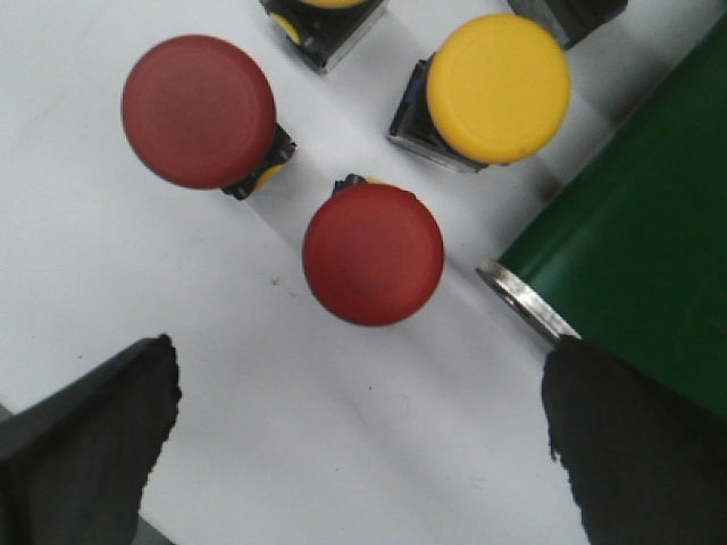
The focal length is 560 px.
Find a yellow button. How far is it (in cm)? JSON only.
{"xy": [498, 84], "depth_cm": 14.6}
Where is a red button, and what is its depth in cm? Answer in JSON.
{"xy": [198, 105], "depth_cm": 14.0}
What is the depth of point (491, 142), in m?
0.147
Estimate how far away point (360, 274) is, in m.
0.148
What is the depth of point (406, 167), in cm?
22.3
